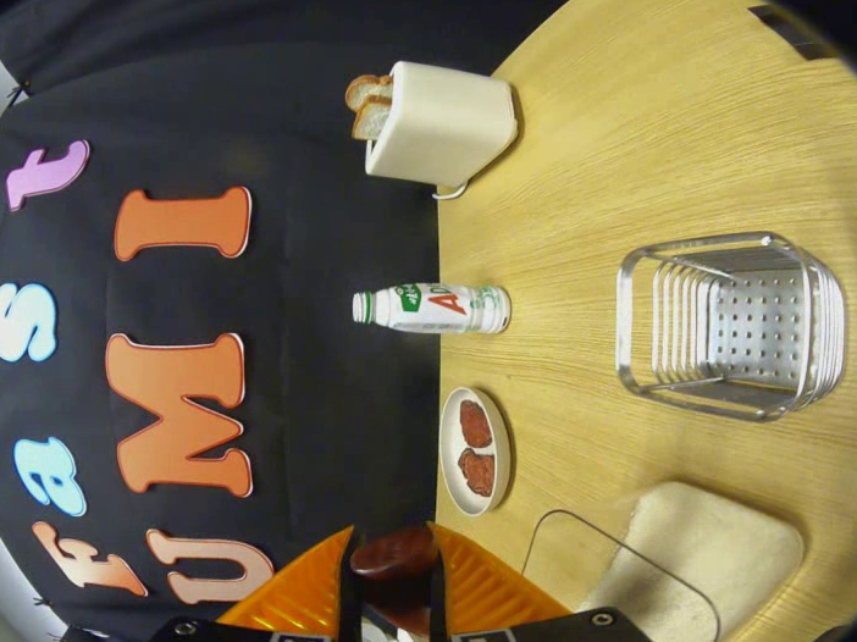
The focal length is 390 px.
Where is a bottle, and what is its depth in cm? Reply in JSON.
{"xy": [435, 308], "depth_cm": 40.8}
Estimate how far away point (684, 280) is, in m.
0.193
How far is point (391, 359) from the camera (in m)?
0.824
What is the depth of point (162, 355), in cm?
72.3
